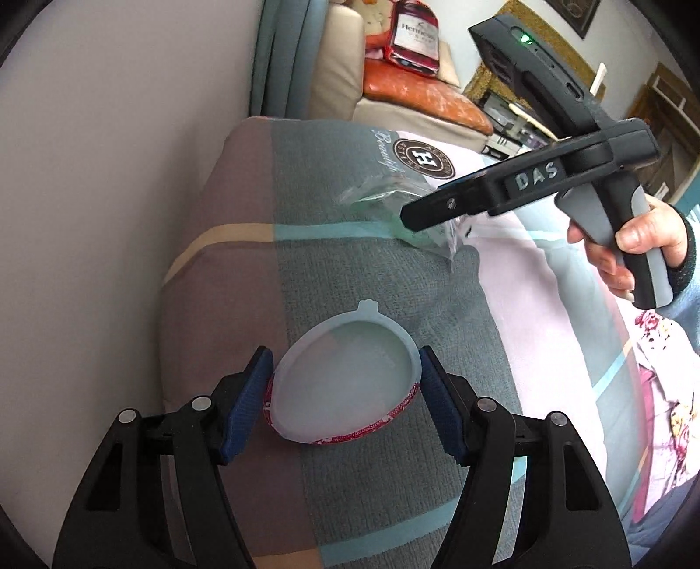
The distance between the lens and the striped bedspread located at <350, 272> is 17.8 centimeters.
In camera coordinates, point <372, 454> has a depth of 12.3 centimeters.
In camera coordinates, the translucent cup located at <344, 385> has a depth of 11.5 centimeters.
